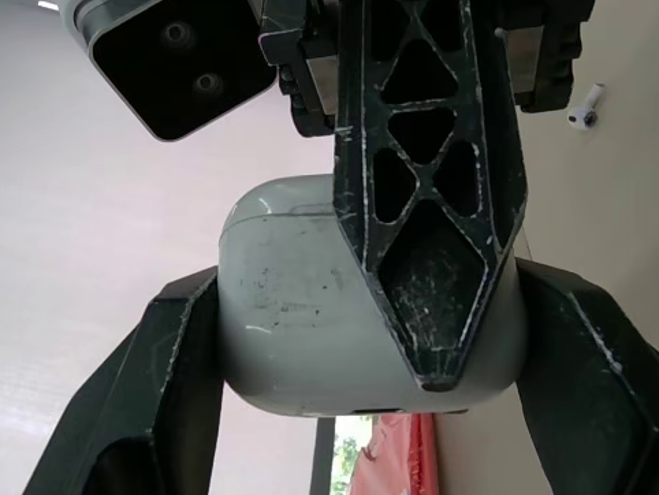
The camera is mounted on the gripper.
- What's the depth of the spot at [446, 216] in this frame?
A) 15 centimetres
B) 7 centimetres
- B)
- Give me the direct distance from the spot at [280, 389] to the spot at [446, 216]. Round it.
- 4 centimetres
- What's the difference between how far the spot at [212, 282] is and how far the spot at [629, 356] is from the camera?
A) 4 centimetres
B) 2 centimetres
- B)
